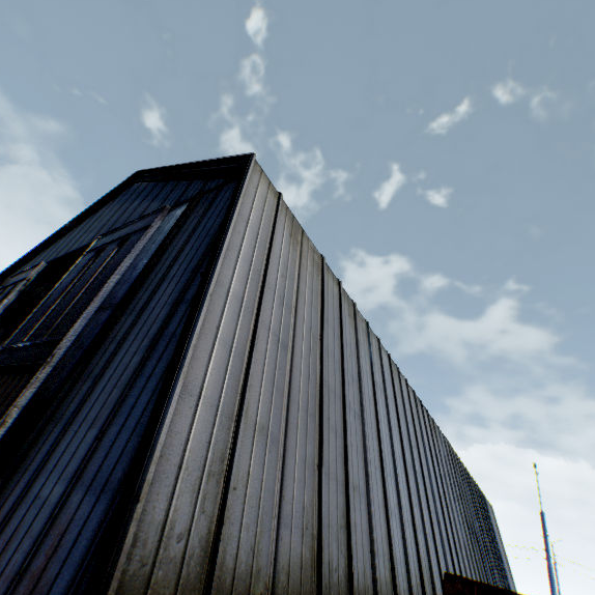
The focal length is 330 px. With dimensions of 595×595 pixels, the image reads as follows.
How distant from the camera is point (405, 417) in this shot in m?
15.7

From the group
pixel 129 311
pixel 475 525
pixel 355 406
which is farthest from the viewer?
pixel 475 525

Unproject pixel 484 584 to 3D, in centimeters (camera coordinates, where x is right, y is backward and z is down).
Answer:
(181, -313, 277)

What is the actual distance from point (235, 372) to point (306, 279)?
4948 millimetres

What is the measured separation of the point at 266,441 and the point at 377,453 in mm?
6387

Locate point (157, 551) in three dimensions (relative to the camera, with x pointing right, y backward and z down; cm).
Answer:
(-160, -383, 291)

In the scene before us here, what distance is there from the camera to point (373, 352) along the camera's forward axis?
1450 centimetres

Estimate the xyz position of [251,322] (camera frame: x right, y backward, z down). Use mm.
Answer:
(-957, -6957, 529)

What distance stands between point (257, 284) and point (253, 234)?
139 centimetres

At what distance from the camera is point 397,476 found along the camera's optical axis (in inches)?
461

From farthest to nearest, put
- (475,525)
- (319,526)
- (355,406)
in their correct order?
(475,525) > (355,406) > (319,526)

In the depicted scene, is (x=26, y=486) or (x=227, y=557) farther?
(x=26, y=486)

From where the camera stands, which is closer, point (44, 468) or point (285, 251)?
point (44, 468)

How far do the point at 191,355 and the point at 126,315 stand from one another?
395cm

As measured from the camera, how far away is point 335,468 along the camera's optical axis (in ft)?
26.7

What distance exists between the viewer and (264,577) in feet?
16.7

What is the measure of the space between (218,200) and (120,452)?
7131mm

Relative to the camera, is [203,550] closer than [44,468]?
Yes

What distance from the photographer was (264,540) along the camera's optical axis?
5.32 metres

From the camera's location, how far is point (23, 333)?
1122 centimetres

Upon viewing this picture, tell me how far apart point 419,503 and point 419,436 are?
4204 millimetres

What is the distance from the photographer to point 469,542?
19344mm

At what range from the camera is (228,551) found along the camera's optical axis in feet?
15.3
